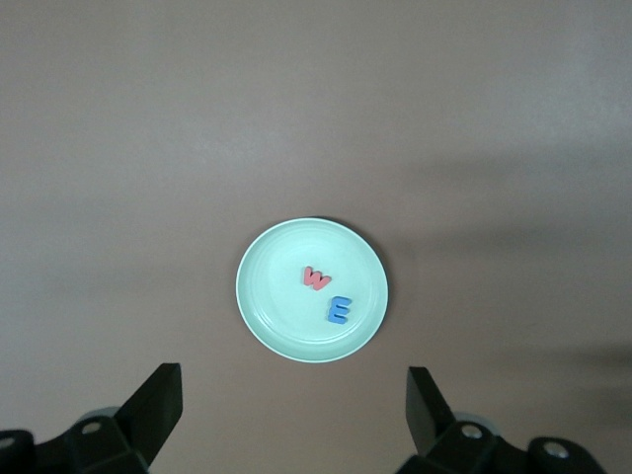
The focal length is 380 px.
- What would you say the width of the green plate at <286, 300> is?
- Around 0.200 metres across.
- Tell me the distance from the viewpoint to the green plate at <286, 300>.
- It's about 0.529 metres away.
